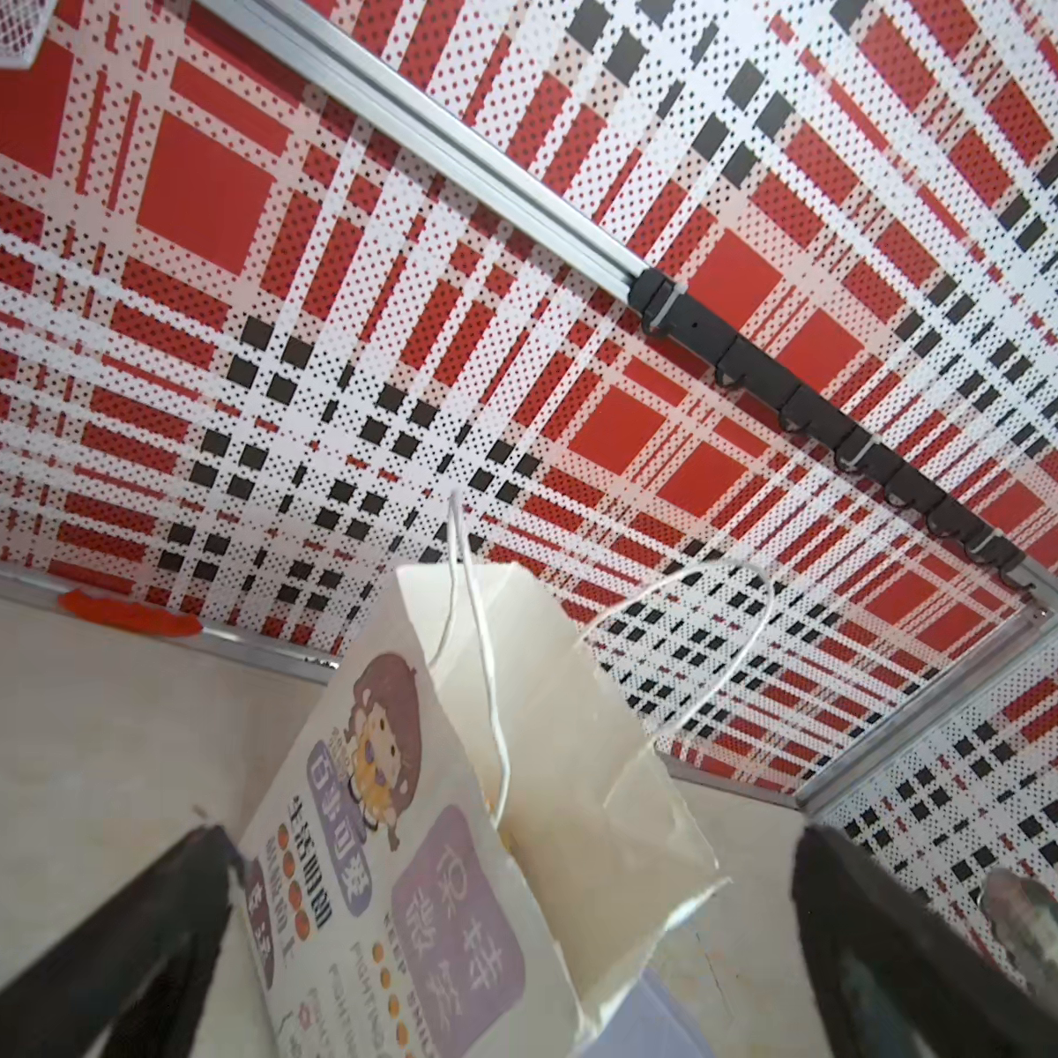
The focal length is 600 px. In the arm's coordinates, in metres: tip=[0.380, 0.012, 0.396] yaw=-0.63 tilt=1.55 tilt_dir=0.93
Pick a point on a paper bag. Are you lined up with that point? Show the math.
Paper bag: at (436, 942)
Where the gripper would land if it went straight down: below the picture
Error right in the picture ≈ 0.069 m
Error up in the picture ≈ 0.091 m
Picture right, in the arm's axes = (cos(yaw), sin(yaw)) = (cos(-0.63), sin(-0.63)) = (0.808, -0.589)
Picture up, in the arm's axes = (-sin(yaw), cos(yaw)) = (0.589, 0.808)
Move = error right × picture right + error up × picture up = 0.069 × (0.808, -0.589) + 0.091 × (0.589, 0.808) = (0.109, 0.033) m
Target = tip + move = (0.380, 0.012) + (0.109, 0.033) = (0.489, 0.045) m
Length of the move = √(0.109² + 0.033²) = 0.114 m
Lined up (within 0.02 m)? 0.114 ≥ 0.02, so no
